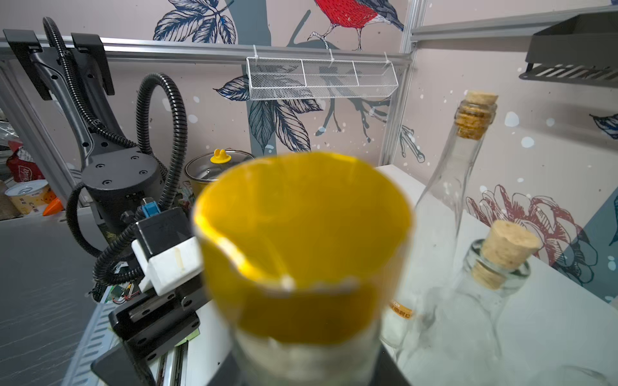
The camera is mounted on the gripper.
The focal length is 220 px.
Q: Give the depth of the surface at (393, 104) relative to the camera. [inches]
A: I'd say 31.8 inches.
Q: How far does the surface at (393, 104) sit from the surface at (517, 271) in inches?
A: Just about 31.1 inches.
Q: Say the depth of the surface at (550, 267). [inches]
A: Looks like 18.1 inches.
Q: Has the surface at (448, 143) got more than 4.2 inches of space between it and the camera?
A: yes
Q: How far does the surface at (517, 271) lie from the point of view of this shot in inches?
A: Roughly 4.9 inches.
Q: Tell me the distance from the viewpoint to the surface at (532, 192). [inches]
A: It's about 19.7 inches away.
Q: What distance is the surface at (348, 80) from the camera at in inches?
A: 25.9 inches from the camera.
